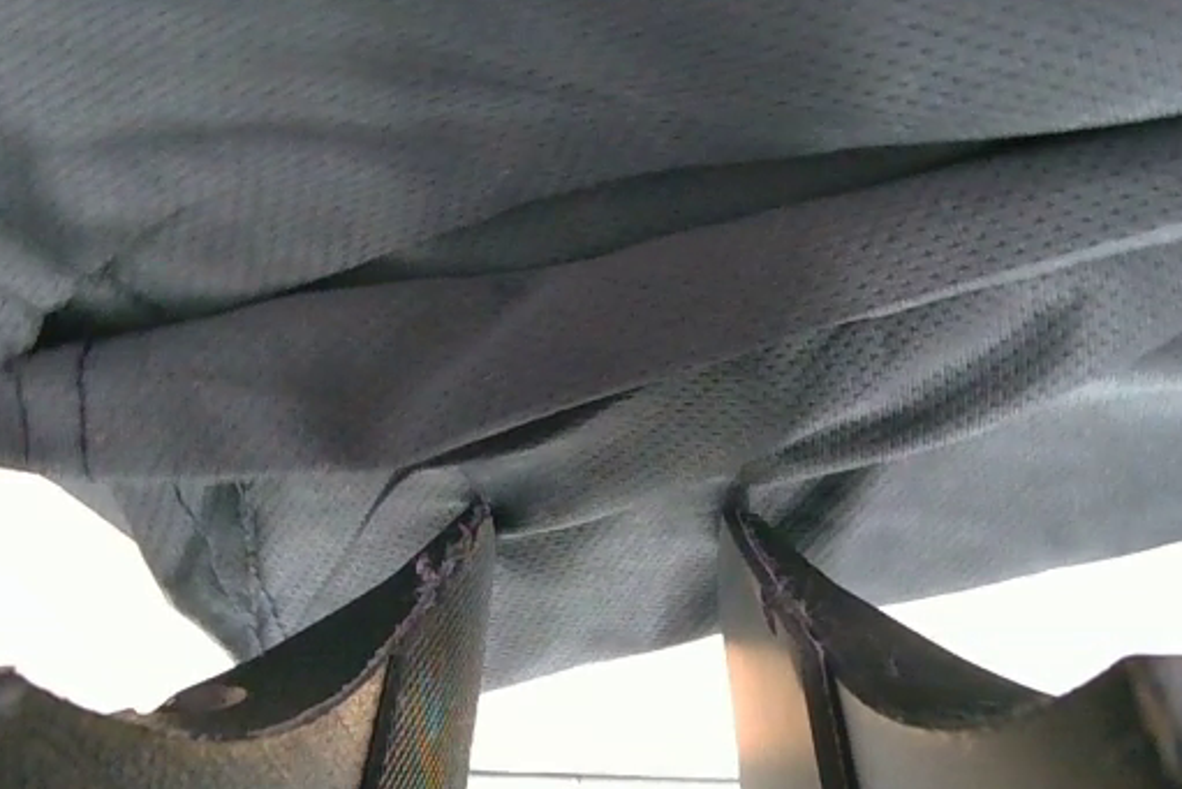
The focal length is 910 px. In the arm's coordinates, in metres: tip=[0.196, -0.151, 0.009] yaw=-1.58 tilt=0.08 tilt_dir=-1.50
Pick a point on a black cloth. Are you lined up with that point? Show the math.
Black cloth: pixel (898, 200)
Going straight down, the gripper lands at: (611, 525)
Gap right in the image ≈ 0.032 m
Gap up in the image ≈ 0.063 m
Image right, in the arm's axes = (cos(yaw), sin(yaw)) = (cos(-1.58), sin(-1.58)) = (-0.009, -1.000)
Image up, in the arm's axes = (-sin(yaw), cos(yaw)) = (1.000, -0.009)
Move = gap right × image right + gap up × image up = 0.032 × (-0.009, -1.000) + 0.063 × (1.000, -0.009) = (0.063, -0.033) m
Goal = tip + move = (0.196, -0.151) + (0.063, -0.033) = (0.259, -0.184) m
Distance to move = √(0.063² + (-0.033)²) = 0.071 m
Lined up (within 0.02 m)? 0.071 ≥ 0.02, so no
